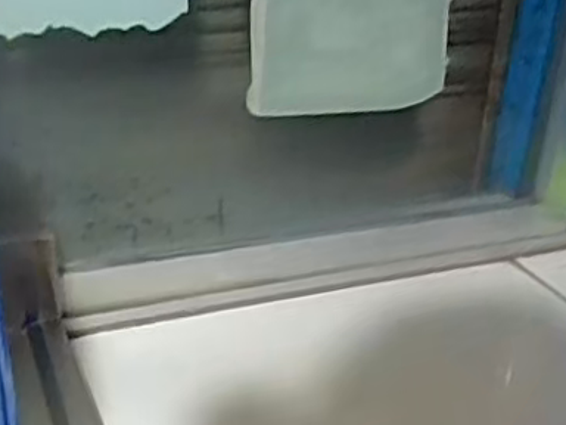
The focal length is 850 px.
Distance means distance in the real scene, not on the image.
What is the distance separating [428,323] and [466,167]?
34.4cm

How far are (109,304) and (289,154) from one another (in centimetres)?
33.8

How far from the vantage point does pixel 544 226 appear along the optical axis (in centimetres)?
112.9

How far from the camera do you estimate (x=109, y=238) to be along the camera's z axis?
90.4 centimetres

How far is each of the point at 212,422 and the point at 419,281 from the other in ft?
1.217

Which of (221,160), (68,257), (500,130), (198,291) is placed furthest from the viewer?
(500,130)

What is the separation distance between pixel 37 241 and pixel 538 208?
0.639 meters

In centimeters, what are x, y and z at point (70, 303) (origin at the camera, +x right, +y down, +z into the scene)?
(-22.9, 9.7, 89.1)

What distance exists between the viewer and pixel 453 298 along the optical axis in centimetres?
108.9

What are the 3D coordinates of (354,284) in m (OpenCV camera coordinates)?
(0.085, 0.088, 1.039)

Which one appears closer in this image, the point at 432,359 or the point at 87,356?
the point at 87,356

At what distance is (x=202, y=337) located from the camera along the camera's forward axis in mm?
973

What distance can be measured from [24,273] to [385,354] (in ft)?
1.536

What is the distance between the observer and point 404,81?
0.942 metres

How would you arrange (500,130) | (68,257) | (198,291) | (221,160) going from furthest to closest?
(500,130) → (221,160) → (198,291) → (68,257)

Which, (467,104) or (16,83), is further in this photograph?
(467,104)

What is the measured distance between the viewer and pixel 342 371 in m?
1.049

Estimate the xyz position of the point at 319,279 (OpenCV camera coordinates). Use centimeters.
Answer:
(4.2, 8.1, 101.8)

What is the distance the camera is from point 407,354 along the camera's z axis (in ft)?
3.533

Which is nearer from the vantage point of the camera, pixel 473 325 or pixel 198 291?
pixel 198 291

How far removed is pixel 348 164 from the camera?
120.9 centimetres

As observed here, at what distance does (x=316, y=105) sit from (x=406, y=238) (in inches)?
9.13

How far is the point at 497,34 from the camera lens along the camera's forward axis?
1330mm
